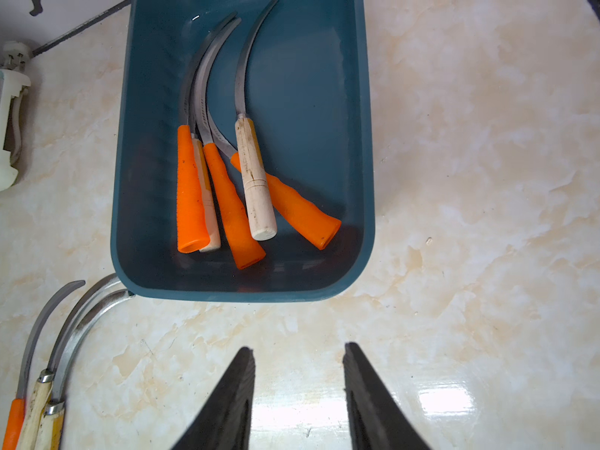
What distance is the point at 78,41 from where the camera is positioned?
1.370ft

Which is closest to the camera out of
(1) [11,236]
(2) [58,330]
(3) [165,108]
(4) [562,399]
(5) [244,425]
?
(5) [244,425]

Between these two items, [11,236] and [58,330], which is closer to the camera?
[58,330]

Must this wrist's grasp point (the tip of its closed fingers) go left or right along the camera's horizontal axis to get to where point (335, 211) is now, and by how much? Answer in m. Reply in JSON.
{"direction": "right", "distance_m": 0.037}

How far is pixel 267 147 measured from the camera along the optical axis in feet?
0.965

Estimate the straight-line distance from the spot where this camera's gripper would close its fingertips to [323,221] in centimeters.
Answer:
15.8

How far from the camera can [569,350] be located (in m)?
0.208

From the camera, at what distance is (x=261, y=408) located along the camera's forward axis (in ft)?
0.873

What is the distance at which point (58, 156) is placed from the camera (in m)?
0.394

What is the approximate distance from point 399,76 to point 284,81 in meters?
0.131

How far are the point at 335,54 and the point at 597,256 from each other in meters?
0.301

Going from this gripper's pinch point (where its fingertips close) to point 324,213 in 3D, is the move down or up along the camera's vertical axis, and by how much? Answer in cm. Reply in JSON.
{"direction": "up", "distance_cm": 5.9}

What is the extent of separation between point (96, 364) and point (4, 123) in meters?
0.367

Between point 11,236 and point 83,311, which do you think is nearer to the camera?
point 83,311

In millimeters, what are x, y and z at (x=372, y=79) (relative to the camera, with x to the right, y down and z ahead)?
(80, -149, 273)

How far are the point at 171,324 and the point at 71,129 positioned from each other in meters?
0.337

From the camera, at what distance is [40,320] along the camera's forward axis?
1.178ft

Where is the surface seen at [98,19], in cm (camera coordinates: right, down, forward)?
(-33.6, -32.2, 41.2)

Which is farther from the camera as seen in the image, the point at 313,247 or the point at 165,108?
the point at 165,108

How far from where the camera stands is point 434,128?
0.252 meters

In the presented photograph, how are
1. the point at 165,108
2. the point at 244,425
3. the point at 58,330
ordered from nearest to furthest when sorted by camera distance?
the point at 244,425 < the point at 165,108 < the point at 58,330

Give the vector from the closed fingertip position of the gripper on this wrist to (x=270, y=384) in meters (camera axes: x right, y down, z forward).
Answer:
(-0.031, 0.107, 0.170)

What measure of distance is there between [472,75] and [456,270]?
181 millimetres

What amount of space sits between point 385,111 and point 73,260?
452mm

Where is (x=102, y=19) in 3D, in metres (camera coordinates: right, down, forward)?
(-0.330, -0.321, 0.411)

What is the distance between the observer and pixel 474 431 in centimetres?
21.8

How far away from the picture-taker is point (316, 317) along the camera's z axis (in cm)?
26.2
